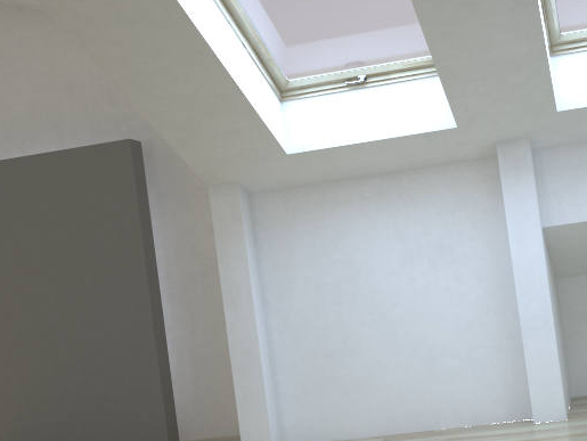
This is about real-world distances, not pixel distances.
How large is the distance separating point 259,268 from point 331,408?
1.02 metres

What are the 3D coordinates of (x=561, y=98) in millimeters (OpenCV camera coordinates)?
(1541, -708, 5731)

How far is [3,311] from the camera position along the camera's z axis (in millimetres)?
7761

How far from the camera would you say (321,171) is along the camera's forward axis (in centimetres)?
640

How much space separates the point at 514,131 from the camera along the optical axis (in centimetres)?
595

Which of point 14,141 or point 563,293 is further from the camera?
point 14,141

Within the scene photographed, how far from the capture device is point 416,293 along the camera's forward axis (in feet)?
20.8

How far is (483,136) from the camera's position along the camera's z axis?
6.00m

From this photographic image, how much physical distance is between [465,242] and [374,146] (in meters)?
0.83

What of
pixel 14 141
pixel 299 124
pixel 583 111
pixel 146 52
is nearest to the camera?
pixel 146 52

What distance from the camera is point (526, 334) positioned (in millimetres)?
5953

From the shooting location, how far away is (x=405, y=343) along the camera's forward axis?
634cm

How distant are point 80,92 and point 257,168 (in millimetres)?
2235

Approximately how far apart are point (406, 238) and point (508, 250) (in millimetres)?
654

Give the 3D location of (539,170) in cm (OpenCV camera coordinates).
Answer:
(152, -31, 614)

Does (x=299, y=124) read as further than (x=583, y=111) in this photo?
Yes

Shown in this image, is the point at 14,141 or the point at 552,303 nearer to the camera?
the point at 552,303

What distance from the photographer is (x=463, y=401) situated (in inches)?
245

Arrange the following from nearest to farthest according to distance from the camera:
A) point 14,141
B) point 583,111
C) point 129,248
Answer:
1. point 583,111
2. point 129,248
3. point 14,141

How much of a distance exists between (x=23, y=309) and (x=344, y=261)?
2.63 m

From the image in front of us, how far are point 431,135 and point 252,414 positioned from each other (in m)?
2.09

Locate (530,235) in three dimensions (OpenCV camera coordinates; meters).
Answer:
(1.42, 0.09, 5.97)

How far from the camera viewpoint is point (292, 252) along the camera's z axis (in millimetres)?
6583
